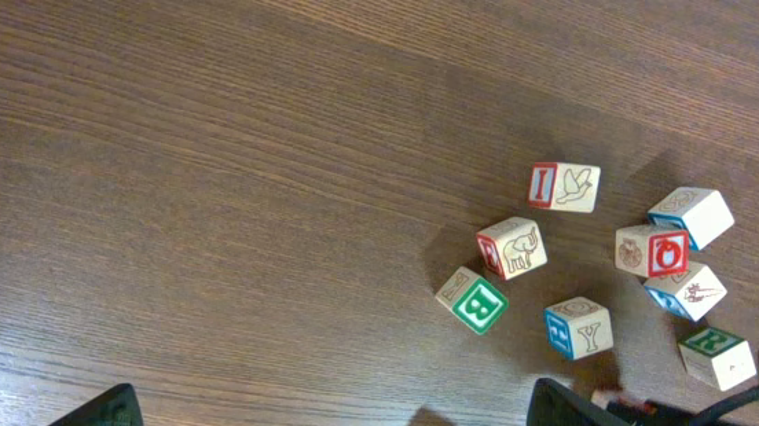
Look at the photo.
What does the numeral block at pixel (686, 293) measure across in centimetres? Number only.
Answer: 4.0
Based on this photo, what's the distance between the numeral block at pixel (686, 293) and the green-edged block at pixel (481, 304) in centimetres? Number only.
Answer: 15.2
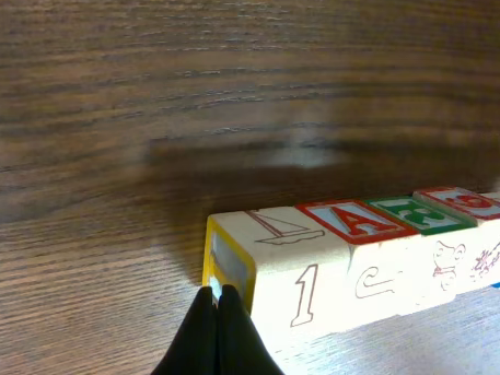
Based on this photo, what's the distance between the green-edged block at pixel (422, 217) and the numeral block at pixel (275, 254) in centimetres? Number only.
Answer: 6.4
